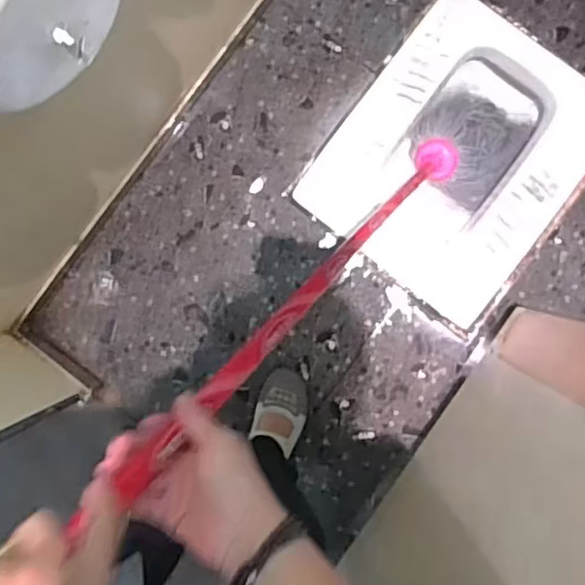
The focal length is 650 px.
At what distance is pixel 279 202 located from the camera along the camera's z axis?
3.867ft

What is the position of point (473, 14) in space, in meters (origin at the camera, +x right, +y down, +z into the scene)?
(0.329, -0.506, 1.131)

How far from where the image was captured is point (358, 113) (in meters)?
1.152

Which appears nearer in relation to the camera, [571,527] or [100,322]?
[571,527]

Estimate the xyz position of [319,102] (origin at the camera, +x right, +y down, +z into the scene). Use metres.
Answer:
(0.049, -0.347, 1.151)

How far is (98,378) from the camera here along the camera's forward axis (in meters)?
1.199

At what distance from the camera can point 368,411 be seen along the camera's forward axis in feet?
3.902

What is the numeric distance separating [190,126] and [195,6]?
27.7cm

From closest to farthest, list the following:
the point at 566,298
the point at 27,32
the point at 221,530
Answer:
the point at 221,530 < the point at 27,32 < the point at 566,298

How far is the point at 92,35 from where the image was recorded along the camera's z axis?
0.560 meters

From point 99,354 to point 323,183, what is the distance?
1.669 feet

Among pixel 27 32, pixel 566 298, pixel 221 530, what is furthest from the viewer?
pixel 566 298

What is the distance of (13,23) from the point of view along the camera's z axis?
470 mm

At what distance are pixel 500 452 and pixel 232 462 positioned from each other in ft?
1.592

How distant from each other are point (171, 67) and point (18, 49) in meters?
0.521

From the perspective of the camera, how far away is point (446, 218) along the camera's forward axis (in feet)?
3.890

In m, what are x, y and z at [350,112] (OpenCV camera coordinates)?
(0.105, -0.330, 1.151)

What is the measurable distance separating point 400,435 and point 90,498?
33.60 inches

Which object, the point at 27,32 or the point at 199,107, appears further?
the point at 199,107

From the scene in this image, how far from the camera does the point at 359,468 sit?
3.913ft

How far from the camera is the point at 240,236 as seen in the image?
1.184 m

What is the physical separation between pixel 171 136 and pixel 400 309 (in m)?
0.519
